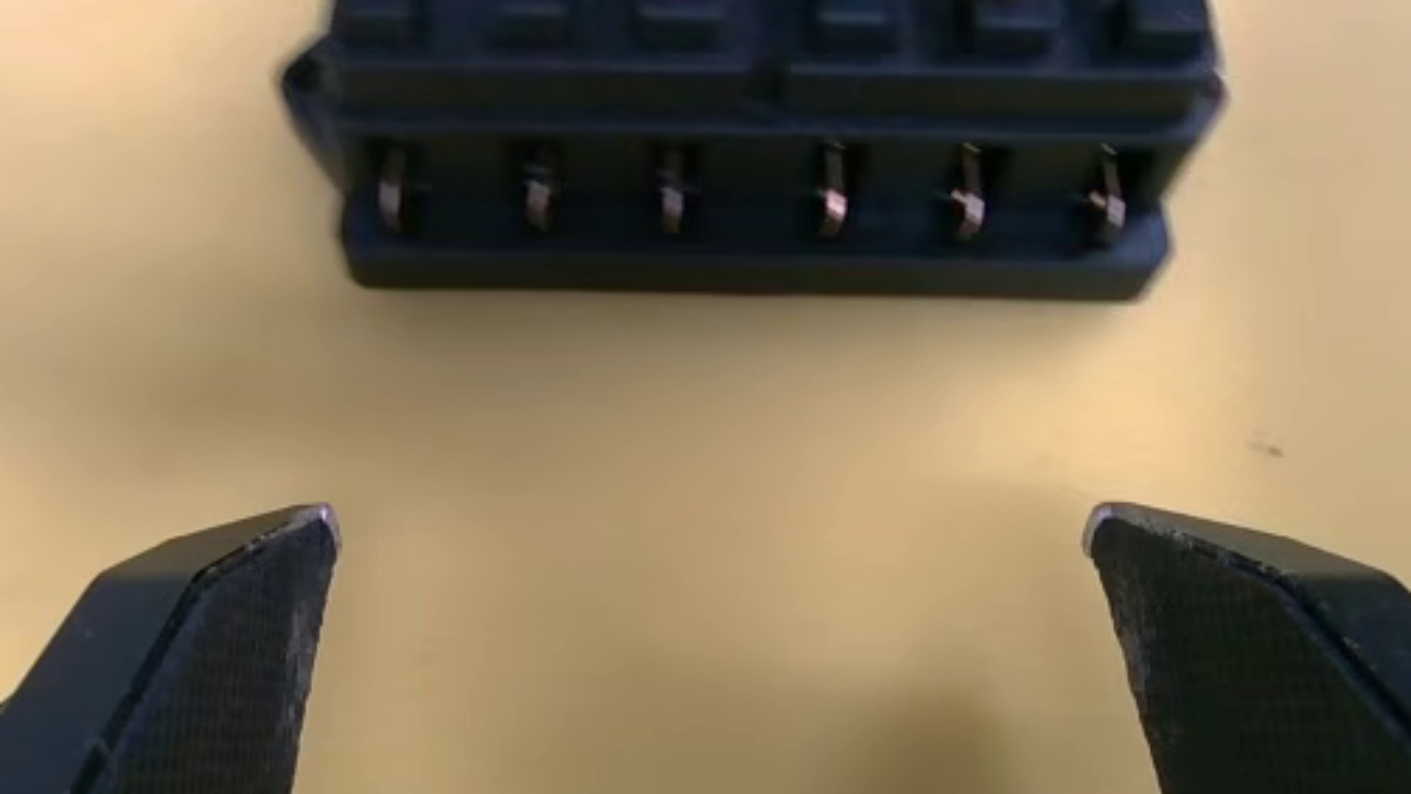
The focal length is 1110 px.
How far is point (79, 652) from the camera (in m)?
0.067
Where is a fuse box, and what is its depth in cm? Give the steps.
Position in the image: (840, 57)
Opposite edges: (327, 36), (1216, 54)
Apparent span = √((1216 - 327)² + (54 - 36)²) = 889 px
True span ≈ 8.8 cm
Depth = focal length · true span / apparent span = 1110 · 8.8 / 889 = 11.0 cm
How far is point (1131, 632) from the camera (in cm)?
9.3
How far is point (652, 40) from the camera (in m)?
0.107
